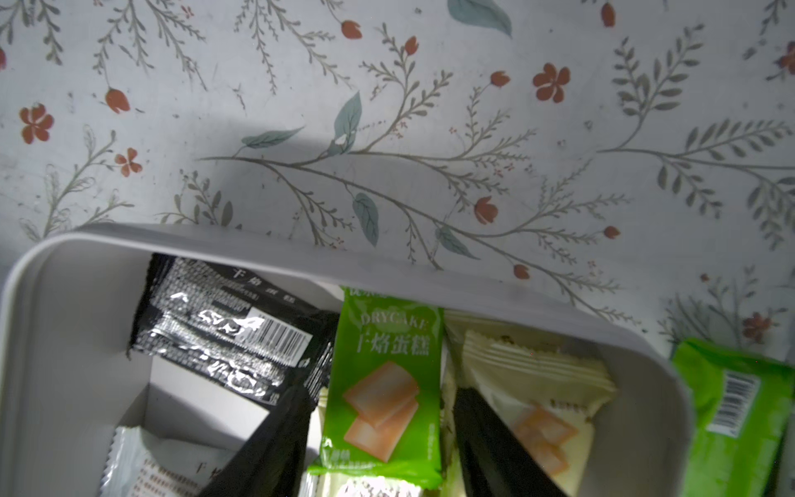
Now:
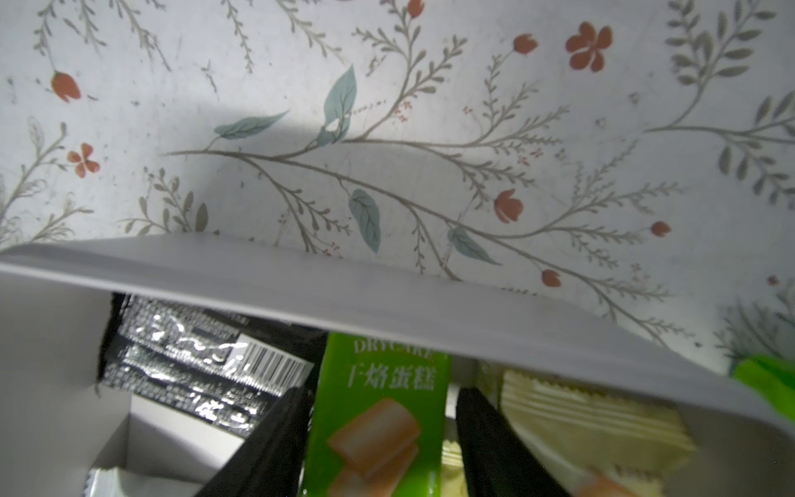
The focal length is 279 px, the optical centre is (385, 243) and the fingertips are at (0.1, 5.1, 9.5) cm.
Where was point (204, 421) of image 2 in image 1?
[218, 383]
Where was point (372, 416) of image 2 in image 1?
[378, 376]
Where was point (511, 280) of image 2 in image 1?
[488, 272]
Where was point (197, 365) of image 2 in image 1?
[214, 333]
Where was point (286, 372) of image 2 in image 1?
[289, 341]
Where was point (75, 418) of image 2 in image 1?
[108, 378]
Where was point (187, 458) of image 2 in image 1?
[199, 424]
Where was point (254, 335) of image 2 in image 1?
[263, 309]
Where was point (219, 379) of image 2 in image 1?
[232, 346]
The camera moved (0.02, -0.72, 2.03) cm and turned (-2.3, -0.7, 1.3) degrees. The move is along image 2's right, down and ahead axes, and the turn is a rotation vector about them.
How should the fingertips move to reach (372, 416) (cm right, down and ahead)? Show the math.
In image 1: (378, 376)
Lens distortion: small
With the camera's turn undone = (378, 376) rotated by (2.3, 0.7, -1.3) degrees = (384, 363)
Shift in y = 363 - 416 = -53 px
Pixels from centre = 363 - 243 = 120 px
Depth = (focal length * move down - pixels from centre * move ahead) / shift = (279 * (-0.72) - 120 * 2.03) / (-53) = (-200.88 - 243.6) / (-53) = -444.48 / (-53) = 8.4 cm
Right of the camera ≈ -0.4 cm
Down from the camera ≈ 4.9 cm
Offset = (right, down, depth) - fingertips = (-0.4, 4.9, 8.4) - (0.1, 5.1, 9.5) = (-0.5, -0.2, -1.1) cm
Would closing now pinch that exact spot? yes
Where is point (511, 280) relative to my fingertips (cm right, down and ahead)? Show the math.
In image 1: (488, 272)
Lens distortion: small
With the camera's turn undone = (488, 272) rotated by (2.3, 0.7, -1.3) degrees = (492, 258)
Shift in y = 258 - 280 = -22 px
Pixels from centre = 258 - 243 = 15 px
Depth = (focal length * move down - pixels from centre * move ahead) / shift = (279 * (-0.72) - 15 * 2.03) / (-22) = (-200.88 - 30.45) / (-22) = -231.33 / (-22) = 10.5 cm
Right of the camera = (x - centre x) * depth / focal length = (511 - 385) * 10.5 / 279 = 4.7 cm
Down from the camera = (y - centre y) * depth / focal length = (280 - 243) * 10.5 / 279 = 1.4 cm
Offset = (right, down, depth) - fingertips = (4.7, 1.4, 10.5) - (0.1, 5.1, 9.5) = (4.6, -3.7, 1.0) cm
Would closing now pinch that exact spot? no
